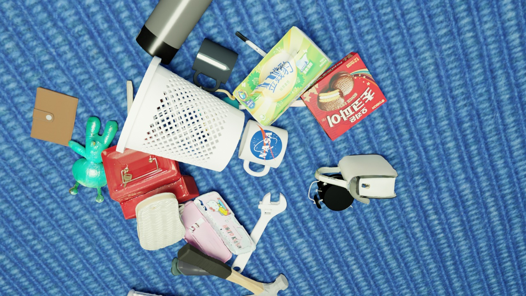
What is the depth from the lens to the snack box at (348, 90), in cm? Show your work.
Edges: (314, 117), (371, 74)
Actual size across the view: about 16.2 cm
Size in pixels = sqrt((371 - 314)^2 + (117 - 74)^2) = 71 px
Focal length: about 380 px
Distance = focal length * actual size / size in pixels = 380 * 16.2 / 71 = 86.7 cm
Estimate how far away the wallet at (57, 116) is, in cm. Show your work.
Edges: (58, 92), (47, 141)
Actual size across the view: about 11.3 cm
Size in pixels = sqrt((58 - 47)^2 + (141 - 92)^2) = 50 px
Distance = focal length * actual size / size in pixels = 380 * 11.3 / 50 = 85.9 cm
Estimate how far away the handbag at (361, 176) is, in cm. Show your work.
Edges: (314, 176), (397, 176)
Actual size across the view: about 19.3 cm
Size in pixels = 397 - 314 = 83 px
Distance = focal length * actual size / size in pixels = 380 * 19.3 / 83 = 88.4 cm
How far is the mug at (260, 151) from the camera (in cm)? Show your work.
Edges: (270, 125), (255, 176)
Actual size across the view: about 12.2 cm
Size in pixels = sqrt((270 - 255)^2 + (176 - 125)^2) = 53 px
Distance = focal length * actual size / size in pixels = 380 * 12.2 / 53 = 87.5 cm
